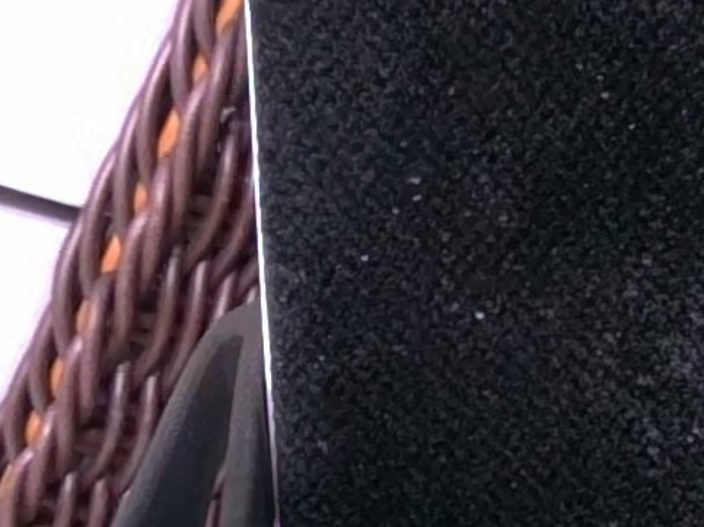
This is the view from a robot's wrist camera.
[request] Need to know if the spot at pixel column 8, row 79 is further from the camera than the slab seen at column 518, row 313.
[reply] Yes.
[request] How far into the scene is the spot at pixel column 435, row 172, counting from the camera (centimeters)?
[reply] 9.4 centimeters.
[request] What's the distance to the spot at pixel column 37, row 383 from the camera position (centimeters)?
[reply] 15.7 centimeters.
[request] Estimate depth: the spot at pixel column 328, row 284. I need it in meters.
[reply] 0.098 meters.
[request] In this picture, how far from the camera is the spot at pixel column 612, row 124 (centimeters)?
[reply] 9.0 centimeters.
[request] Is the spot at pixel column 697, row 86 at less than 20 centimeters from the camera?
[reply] Yes.
